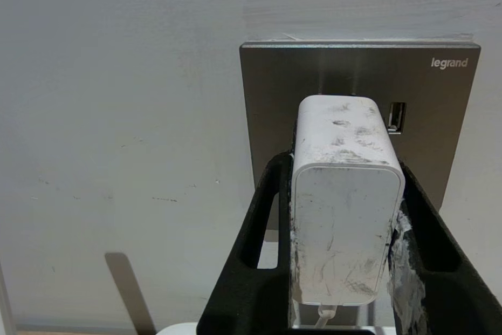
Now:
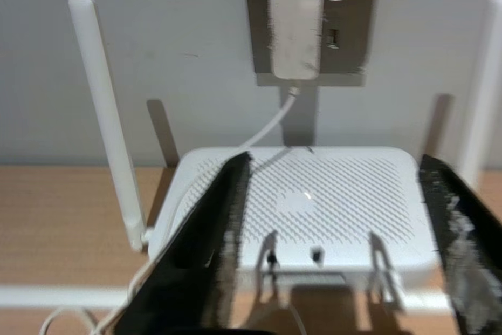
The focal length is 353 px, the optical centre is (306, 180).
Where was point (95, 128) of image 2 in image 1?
[33, 282]
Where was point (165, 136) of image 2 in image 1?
[132, 297]
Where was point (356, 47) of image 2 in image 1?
[426, 197]
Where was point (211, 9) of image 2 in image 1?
[198, 140]
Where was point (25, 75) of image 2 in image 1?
out of view
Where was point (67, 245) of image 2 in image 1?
out of view
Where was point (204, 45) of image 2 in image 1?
[188, 185]
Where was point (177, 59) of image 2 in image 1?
[148, 203]
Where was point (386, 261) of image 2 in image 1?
out of view
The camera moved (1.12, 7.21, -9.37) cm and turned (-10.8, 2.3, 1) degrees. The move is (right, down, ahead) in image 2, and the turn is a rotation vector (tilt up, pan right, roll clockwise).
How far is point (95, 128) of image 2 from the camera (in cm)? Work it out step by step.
In image 1: (33, 282)
Lens distortion: small
With the camera's turn undone = (33, 282) rotated by (10.8, -2.3, -1) degrees = (22, 220)
Parallax in y = 220 - 128 = 92 px
Pixels from centre = 220 - 180 = 40 px
Depth = (focal length * move down - pixels from centre * move ahead) / parallax = (353 * 7.21 - 40 * (-9.37)) / 92 = (2545.13 - (-374.8)) / 92 = 2919.93 / 92 = 31.7 cm
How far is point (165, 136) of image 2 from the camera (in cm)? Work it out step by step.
In image 1: (132, 297)
Lens distortion: small
With the camera's turn undone = (132, 297) rotated by (10.8, -2.3, -1) degrees = (124, 231)
Parallax in y = 231 - 136 = 95 px
Pixels from centre = 231 - 180 = 51 px
Depth = (focal length * move down - pixels from centre * move ahead) / parallax = (353 * 7.21 - 51 * (-9.37)) / 95 = (2545.13 - (-477.87)) / 95 = 3023 / 95 = 31.8 cm
